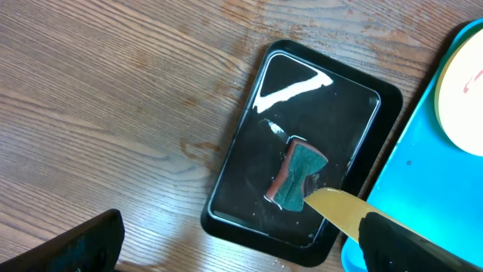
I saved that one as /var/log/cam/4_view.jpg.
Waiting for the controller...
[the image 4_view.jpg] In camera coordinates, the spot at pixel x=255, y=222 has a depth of 37cm.
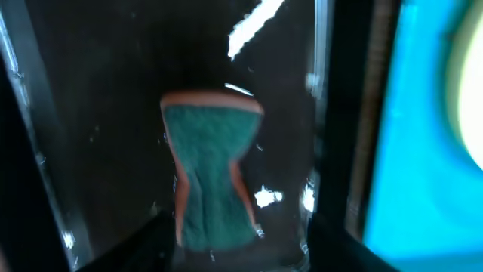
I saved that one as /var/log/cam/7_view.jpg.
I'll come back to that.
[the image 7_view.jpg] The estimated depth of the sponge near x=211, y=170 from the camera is 13cm.
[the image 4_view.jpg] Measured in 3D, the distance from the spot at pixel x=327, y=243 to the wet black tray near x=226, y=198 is 17cm.
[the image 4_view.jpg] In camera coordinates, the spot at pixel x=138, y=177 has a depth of 35cm.
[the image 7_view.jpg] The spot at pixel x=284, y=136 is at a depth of 16cm.
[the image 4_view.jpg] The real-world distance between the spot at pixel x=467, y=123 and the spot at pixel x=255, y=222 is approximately 34cm.
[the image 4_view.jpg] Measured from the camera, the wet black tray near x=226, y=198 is 36cm away.
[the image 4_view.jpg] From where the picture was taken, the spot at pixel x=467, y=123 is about 35cm away.
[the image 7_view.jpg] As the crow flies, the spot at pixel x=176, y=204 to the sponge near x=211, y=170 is 4cm.
